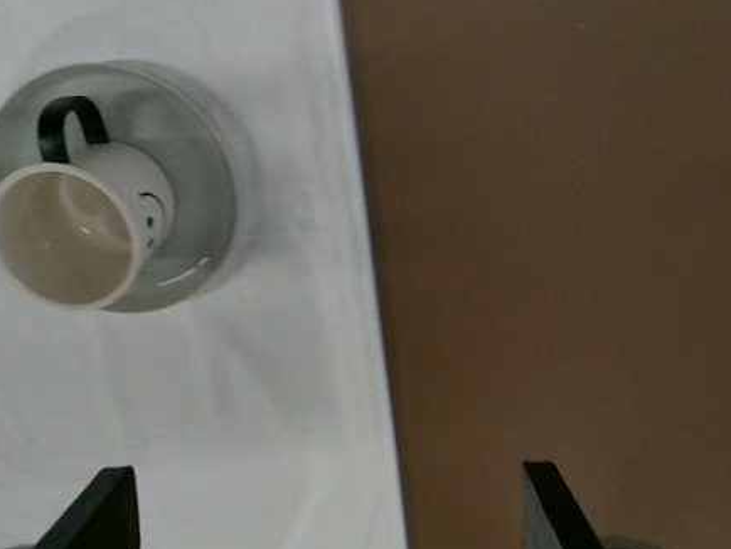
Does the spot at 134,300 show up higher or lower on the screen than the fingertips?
Higher.
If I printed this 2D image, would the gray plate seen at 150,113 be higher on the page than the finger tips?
Yep.
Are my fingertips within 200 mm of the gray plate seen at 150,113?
Nope.
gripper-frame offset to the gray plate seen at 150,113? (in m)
Left by 0.141 m, up by 0.112 m and forward by 0.304 m.
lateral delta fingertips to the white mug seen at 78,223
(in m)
Left by 0.205 m.
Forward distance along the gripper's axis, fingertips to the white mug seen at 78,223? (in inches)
12.8 in.
